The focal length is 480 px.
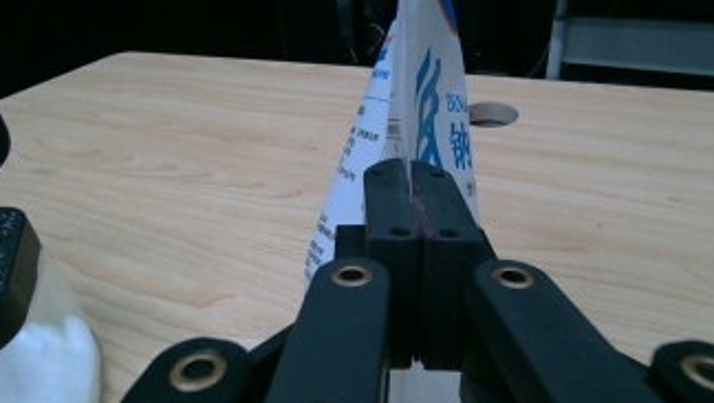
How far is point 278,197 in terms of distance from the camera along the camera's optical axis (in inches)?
12.75

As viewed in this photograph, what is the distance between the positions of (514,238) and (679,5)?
1489 mm

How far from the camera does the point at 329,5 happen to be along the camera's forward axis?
148.2 cm

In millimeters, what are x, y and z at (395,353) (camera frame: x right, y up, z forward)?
(7, -26, 83)

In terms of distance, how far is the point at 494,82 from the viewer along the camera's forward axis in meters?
0.445

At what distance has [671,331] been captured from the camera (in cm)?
20.3

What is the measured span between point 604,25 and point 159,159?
4.673 ft

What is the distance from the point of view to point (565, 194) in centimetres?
29.0

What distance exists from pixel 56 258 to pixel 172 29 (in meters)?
1.301

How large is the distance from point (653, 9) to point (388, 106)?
5.352 ft

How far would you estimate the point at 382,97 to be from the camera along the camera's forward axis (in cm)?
12.9

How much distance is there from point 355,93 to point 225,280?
0.839 feet

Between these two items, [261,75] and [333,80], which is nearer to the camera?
[333,80]

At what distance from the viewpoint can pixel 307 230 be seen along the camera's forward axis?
29.0 centimetres

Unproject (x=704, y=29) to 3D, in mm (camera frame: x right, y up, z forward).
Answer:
(944, 468, 1261)

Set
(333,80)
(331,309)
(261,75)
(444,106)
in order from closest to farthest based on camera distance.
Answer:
(331,309) < (444,106) < (333,80) < (261,75)

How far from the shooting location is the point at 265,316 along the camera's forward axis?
0.779 feet

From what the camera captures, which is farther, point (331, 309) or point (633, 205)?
point (633, 205)

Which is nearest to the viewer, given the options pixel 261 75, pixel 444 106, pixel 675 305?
pixel 444 106

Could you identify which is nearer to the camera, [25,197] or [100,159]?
[25,197]

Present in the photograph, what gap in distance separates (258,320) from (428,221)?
0.171 m

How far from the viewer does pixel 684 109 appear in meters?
0.362

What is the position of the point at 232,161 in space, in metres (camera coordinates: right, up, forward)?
(-0.096, 0.031, 0.372)
